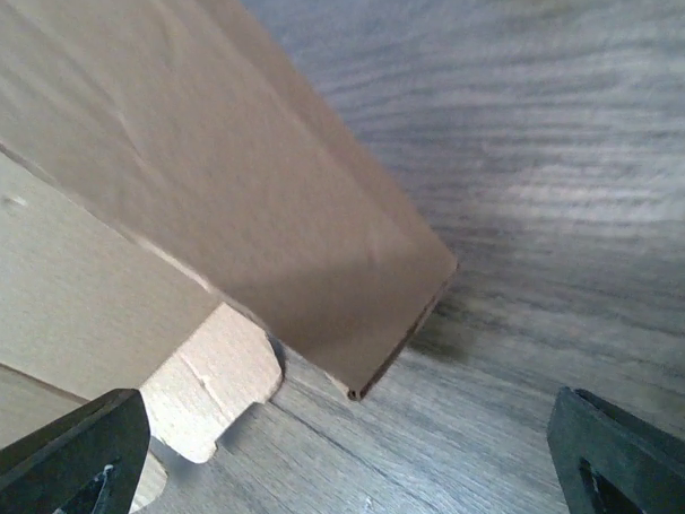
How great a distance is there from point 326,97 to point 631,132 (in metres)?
0.148

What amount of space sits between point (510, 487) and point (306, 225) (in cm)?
9.5

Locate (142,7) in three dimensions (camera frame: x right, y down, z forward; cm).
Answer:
(-3.2, -4.1, 7.1)

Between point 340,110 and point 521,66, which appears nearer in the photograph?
point 521,66

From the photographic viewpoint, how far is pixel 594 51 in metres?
0.145

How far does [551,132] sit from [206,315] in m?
0.164

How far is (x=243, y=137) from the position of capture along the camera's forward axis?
0.278ft

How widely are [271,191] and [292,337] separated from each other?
0.035 m

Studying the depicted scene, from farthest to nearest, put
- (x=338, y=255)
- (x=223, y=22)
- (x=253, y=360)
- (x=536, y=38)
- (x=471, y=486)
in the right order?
(x=253, y=360)
(x=536, y=38)
(x=471, y=486)
(x=338, y=255)
(x=223, y=22)

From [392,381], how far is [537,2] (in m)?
0.151

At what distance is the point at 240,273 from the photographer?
9.2 cm

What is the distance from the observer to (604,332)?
12.0cm

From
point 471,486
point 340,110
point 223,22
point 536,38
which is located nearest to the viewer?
point 223,22

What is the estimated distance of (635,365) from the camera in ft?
0.371

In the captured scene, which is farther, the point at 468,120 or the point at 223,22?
the point at 468,120

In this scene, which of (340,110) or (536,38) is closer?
(536,38)

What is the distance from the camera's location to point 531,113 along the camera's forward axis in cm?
15.3

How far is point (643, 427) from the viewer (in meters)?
0.072

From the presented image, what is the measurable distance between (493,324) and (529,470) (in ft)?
0.139

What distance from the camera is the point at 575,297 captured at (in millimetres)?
127

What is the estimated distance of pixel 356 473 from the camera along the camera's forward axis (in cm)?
15.7

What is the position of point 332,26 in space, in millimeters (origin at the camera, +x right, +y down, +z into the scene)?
(-5, -131, 249)

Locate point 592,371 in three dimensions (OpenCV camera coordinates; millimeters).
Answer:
(68, 31, 119)
